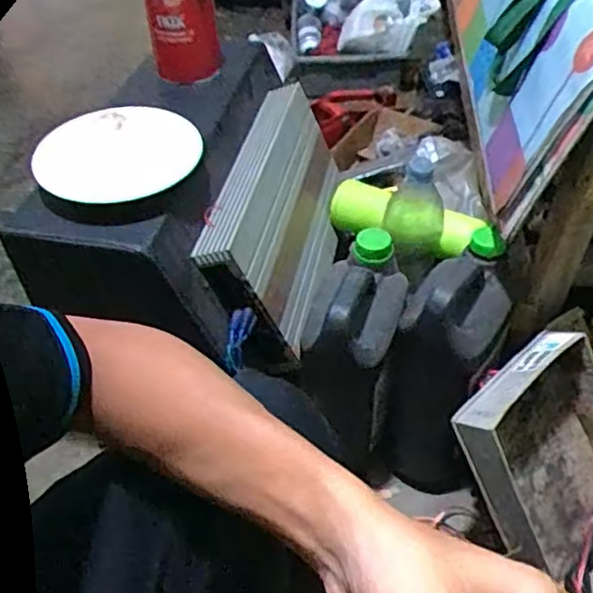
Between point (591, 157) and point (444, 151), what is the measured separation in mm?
432

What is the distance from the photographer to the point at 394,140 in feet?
4.70

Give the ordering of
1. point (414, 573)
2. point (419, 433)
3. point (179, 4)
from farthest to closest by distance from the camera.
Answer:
point (179, 4), point (419, 433), point (414, 573)

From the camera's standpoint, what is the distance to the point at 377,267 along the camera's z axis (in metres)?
0.81

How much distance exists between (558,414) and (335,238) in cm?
47.2

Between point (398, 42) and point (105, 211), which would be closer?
point (105, 211)

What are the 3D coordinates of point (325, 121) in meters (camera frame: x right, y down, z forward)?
(0.068, -0.400, 1.447)

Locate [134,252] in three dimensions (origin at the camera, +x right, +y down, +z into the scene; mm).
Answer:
(-183, -50, 714)

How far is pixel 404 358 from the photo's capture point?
76.3 centimetres

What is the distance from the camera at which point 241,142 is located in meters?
0.90

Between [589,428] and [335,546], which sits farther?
[589,428]

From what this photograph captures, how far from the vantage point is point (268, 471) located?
32.9 cm

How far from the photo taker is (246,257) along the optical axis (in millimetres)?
851

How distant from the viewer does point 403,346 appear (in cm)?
75.7

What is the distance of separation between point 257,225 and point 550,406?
1.475 ft

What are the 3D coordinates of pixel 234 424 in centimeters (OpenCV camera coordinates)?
(-3.4, 7.1, 35.0)

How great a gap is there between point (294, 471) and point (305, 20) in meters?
1.77

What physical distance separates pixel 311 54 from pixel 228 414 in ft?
4.91

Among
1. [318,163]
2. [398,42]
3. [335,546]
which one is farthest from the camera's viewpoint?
[398,42]

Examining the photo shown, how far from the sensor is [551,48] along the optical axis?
0.68 meters

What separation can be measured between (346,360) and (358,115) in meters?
0.85

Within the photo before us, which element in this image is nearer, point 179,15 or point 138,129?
point 138,129

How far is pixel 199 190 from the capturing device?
2.559ft
